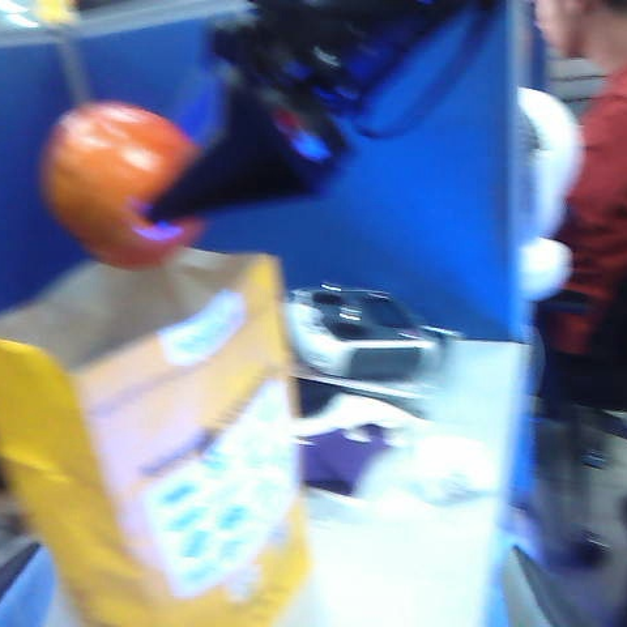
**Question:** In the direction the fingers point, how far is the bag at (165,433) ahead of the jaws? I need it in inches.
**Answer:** Approximately 6.8 inches.

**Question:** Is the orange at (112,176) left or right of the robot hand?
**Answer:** Left, as far as I can tell.

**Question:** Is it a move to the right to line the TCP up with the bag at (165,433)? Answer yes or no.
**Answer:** No.

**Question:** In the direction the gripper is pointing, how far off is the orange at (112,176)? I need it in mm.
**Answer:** 200 millimeters.

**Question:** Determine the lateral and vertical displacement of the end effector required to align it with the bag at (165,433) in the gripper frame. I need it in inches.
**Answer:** Move the gripper 3.1 inches left and 4.8 inches down.

